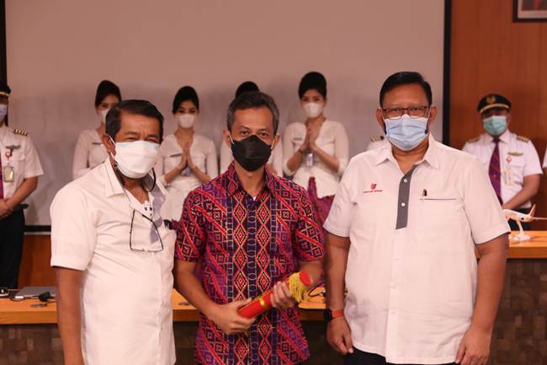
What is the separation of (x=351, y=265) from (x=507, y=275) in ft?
4.16

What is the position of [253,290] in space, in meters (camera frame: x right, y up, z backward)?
(-0.06, -0.31, -1.82)

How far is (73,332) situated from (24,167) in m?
3.49

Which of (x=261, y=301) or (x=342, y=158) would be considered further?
(x=342, y=158)

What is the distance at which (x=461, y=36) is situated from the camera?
17.3 feet

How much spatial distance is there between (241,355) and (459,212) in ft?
2.49

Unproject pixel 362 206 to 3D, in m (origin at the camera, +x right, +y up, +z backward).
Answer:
(0.27, -0.07, -1.96)

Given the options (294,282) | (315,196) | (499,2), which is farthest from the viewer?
(499,2)

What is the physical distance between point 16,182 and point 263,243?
3.52 m

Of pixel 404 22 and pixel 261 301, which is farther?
pixel 404 22

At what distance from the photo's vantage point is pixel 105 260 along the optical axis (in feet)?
5.68

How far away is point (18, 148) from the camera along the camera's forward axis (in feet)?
15.8

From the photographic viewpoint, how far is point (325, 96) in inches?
184

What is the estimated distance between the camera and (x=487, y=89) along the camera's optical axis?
5281 mm

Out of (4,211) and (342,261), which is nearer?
(342,261)

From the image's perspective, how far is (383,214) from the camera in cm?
191

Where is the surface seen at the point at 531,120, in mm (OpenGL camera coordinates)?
(2128, 514, -5281)

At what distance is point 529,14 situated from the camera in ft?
17.1

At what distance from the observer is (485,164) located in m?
4.84

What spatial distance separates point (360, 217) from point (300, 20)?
3.59 m

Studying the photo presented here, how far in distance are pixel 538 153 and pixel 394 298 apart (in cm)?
387

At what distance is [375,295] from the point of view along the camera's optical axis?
1.91 meters

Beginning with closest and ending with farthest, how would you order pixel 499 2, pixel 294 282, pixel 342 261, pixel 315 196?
pixel 294 282 → pixel 342 261 → pixel 315 196 → pixel 499 2
